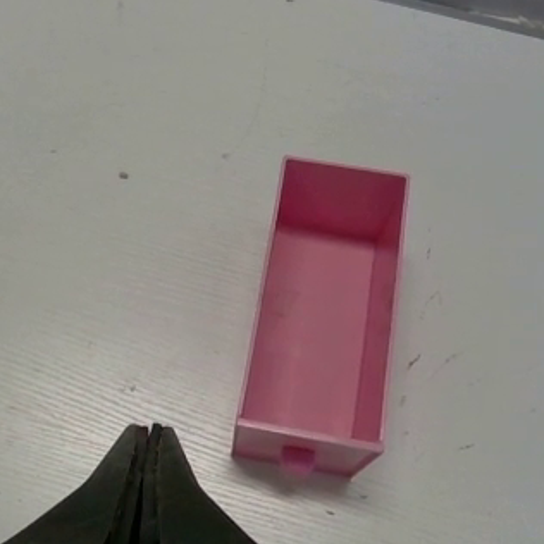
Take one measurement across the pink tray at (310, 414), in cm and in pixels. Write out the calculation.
True span ~ 17.8 cm
Edges: (304, 472), (350, 167)
Span in the image = sqrt((350 - 304)**2 + (472 - 167)**2) = 308 px
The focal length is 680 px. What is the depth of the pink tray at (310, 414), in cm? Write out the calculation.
Distance from the camera = focal length * true span / span in the image = 680 * 17.8 / 308 = 39.3 cm
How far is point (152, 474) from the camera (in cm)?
11.5
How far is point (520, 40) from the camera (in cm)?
50.8
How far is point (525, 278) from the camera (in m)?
0.441
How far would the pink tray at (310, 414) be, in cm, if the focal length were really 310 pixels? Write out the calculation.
Distance from the camera = focal length * true span / span in the image = 310 * 17.8 / 308 = 17.9 cm
